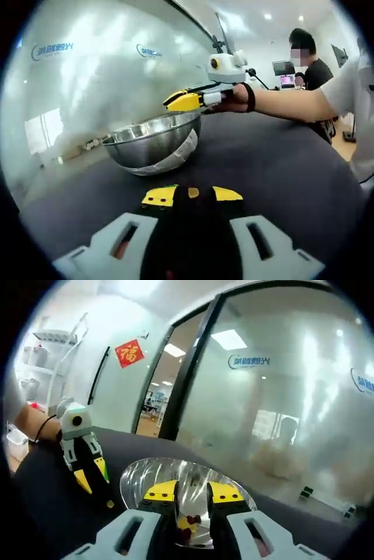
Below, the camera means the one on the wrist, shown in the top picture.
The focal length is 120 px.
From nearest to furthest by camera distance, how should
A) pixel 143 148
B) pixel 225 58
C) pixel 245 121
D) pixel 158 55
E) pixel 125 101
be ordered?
pixel 143 148 → pixel 225 58 → pixel 245 121 → pixel 125 101 → pixel 158 55

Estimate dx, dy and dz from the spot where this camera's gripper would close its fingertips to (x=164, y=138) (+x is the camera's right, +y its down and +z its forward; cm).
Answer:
(-3.1, -4.6, 3.2)

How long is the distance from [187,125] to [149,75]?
73.9 cm

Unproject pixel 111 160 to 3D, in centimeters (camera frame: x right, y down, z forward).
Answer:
(-28.5, 8.9, 37.1)

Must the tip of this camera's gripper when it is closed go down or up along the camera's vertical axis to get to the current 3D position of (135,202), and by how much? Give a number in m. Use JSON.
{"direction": "down", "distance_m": 0.053}

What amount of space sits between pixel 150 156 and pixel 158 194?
0.077m

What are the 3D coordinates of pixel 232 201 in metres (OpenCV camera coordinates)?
(0.032, 0.050, 0.080)

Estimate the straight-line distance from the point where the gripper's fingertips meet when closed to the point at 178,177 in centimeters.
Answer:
9.1

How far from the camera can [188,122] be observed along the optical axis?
174mm

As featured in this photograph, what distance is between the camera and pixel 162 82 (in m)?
0.844

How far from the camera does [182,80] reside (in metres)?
1.082

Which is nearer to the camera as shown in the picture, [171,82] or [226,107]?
[226,107]

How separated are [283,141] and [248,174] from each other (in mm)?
148

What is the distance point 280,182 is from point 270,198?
3.4 centimetres

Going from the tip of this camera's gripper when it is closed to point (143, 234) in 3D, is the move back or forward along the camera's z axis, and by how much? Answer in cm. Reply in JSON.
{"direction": "back", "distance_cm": 7.9}

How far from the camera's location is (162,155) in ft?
0.541

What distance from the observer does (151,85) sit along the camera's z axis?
755 millimetres

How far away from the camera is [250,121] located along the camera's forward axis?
17.47 inches

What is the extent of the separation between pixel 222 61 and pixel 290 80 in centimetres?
313.8

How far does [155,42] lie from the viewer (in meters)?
0.734

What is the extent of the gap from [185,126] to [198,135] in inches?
1.80

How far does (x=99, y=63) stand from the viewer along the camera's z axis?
16.05 inches

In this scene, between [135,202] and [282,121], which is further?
[282,121]

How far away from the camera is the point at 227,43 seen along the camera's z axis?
66.9 cm

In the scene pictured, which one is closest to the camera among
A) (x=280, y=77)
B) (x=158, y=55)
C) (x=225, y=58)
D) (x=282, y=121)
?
(x=225, y=58)

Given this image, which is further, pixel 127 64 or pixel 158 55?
pixel 158 55

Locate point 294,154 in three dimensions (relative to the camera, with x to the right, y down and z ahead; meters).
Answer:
(0.194, 0.034, 0.168)
